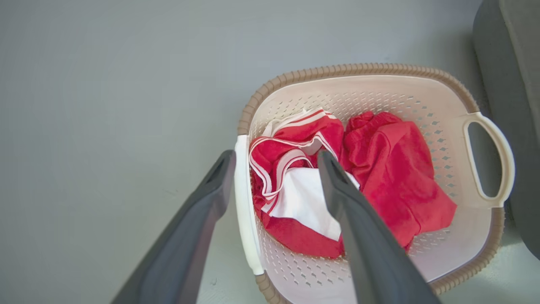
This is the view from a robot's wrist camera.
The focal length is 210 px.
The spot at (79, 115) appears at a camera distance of 28 centimeters.
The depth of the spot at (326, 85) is 20 centimeters.
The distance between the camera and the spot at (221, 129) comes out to 29 centimeters.
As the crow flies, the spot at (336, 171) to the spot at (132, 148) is 29 centimeters.
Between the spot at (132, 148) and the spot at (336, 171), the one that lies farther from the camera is the spot at (132, 148).
